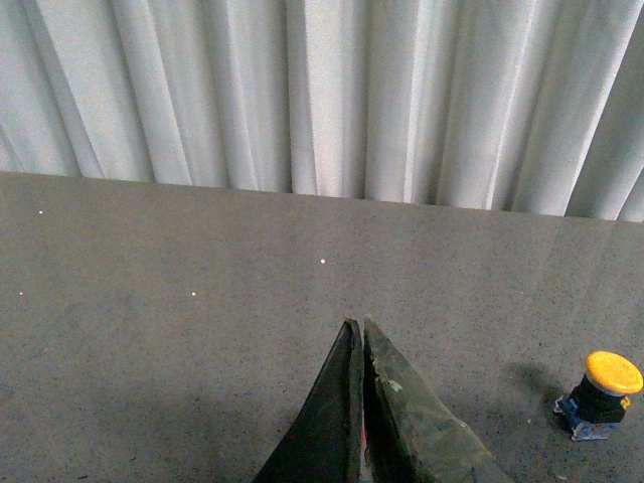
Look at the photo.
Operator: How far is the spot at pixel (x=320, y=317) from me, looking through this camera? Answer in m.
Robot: 0.459 m.
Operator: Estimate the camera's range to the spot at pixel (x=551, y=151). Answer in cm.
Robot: 61.1 cm.
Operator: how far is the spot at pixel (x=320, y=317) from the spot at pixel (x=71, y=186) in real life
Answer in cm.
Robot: 62.7 cm.
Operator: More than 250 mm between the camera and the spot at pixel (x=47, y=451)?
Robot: Yep.
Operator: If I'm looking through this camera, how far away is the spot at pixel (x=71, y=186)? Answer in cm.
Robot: 78.9 cm.
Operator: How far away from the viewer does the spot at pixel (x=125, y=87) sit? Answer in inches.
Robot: 26.4 in.
